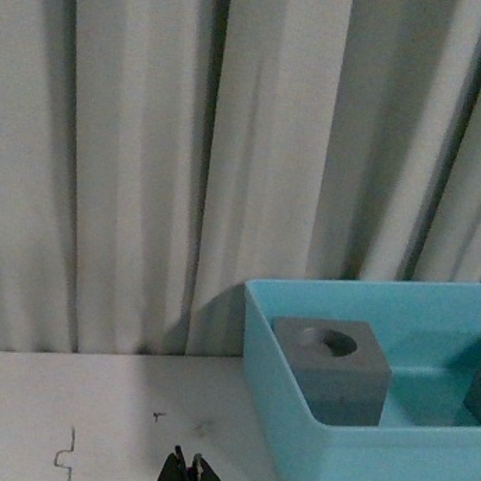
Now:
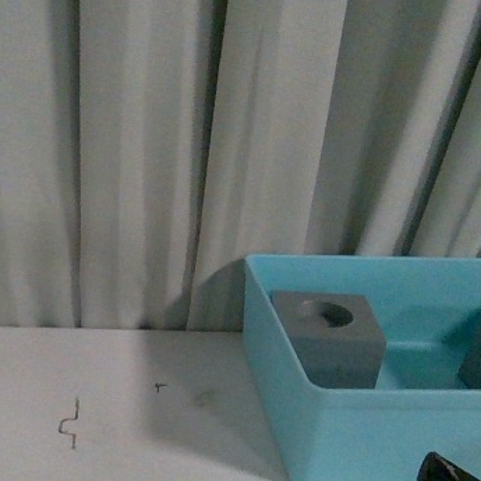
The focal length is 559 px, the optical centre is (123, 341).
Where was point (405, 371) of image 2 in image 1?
[409, 399]
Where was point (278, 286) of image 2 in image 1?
[279, 312]
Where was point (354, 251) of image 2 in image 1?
[357, 275]
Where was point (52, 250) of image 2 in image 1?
[47, 274]
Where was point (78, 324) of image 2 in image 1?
[75, 349]
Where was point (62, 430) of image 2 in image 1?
[57, 463]
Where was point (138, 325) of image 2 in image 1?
[136, 350]
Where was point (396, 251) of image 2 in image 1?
[400, 274]
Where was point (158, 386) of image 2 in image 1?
[156, 416]
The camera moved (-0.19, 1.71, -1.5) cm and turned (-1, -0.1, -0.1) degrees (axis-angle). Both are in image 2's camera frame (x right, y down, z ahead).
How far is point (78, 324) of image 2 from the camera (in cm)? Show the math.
Match in image 1: (75, 349)
Lens distortion: small
With the camera's turn undone = (75, 349) rotated by (1, 0.1, 0.1) degrees = (76, 339)
Shift in y = 339 - 324 = 15 px
Pixels from centre = 339 - 341 = -2 px
Depth = (focal length * move down - pixels from centre * move ahead) / shift = (559 * 1.71 - (-2) * (-1.5)) / 15 = (955.89 - 3) / 15 = 952.89 / 15 = 63.5 cm
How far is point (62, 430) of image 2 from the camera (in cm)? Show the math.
Match in image 1: (57, 463)
Lens distortion: small
With the camera's turn undone = (57, 463) rotated by (1, 0.1, 0.1) degrees = (58, 453)
Shift in y = 453 - 430 = 23 px
Pixels from centre = 453 - 341 = 112 px
Depth = (focal length * move down - pixels from centre * move ahead) / shift = (559 * 1.71 - 112 * (-1.5)) / 23 = (955.89 - (-168)) / 23 = 1123.89 / 23 = 48.9 cm
